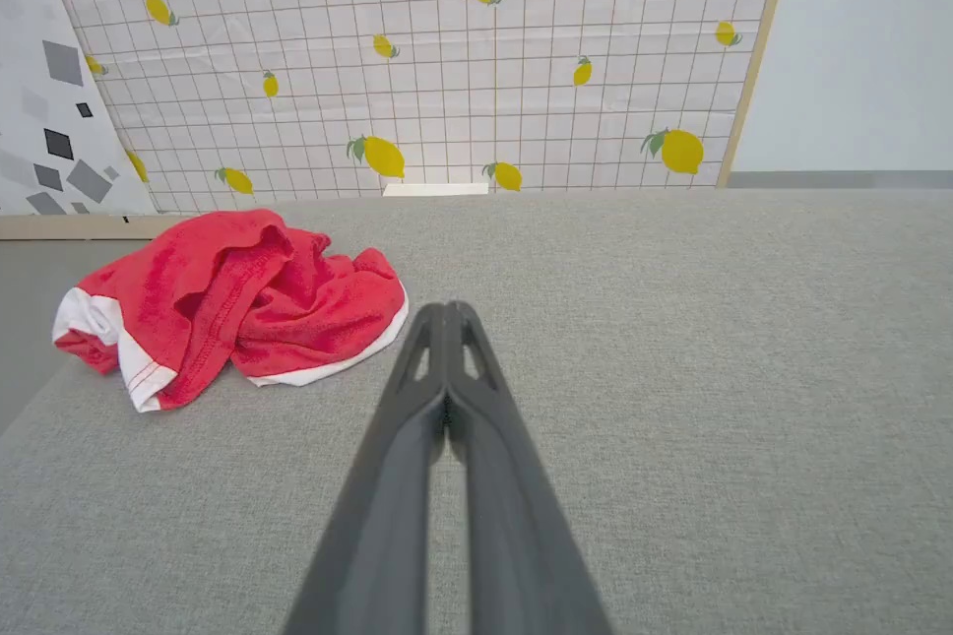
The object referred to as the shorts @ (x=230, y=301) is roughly 23.3 cm long.
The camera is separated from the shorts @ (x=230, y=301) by 29.6 cm.
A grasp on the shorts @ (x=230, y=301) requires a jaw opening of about 11.1 cm.
